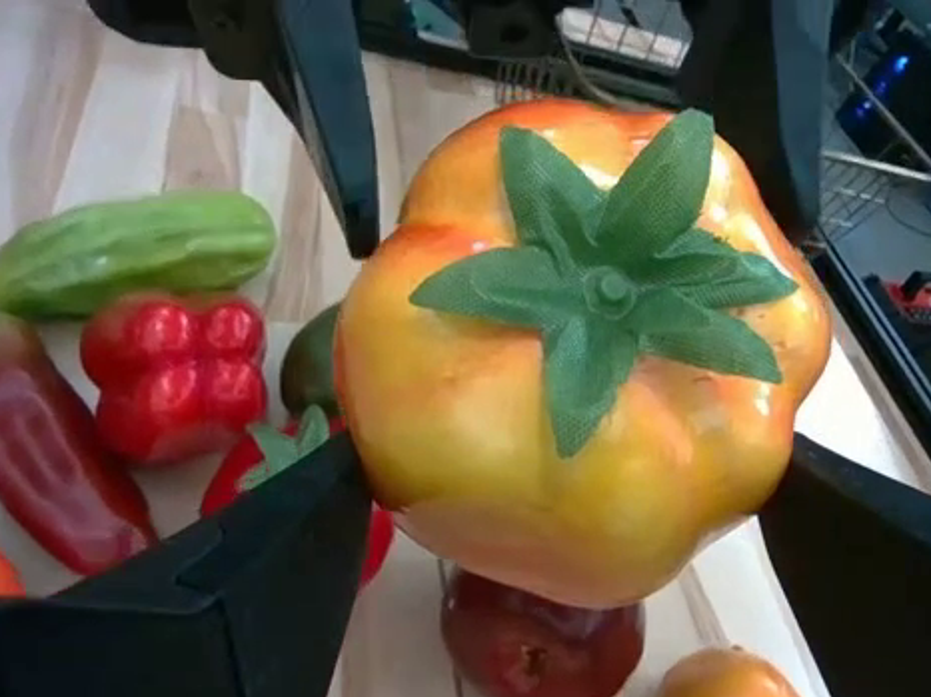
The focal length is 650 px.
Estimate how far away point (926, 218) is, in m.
2.887
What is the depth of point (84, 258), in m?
0.266
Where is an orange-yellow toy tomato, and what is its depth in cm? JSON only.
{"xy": [582, 336], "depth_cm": 8.1}
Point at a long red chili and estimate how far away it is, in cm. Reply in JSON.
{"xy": [12, 408], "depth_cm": 22.4}
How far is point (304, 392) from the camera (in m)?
0.269
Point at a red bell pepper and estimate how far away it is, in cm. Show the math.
Location: (172, 350)
Opposite edges: (93, 381), (263, 375)
Span in the image = sqrt((263 - 93)^2 + (381 - 375)^2) = 170 px
Real span ≈ 6.1 cm
Distance = focal length * real span / span in the image = 650 * 6.1 / 170 = 23.3 cm
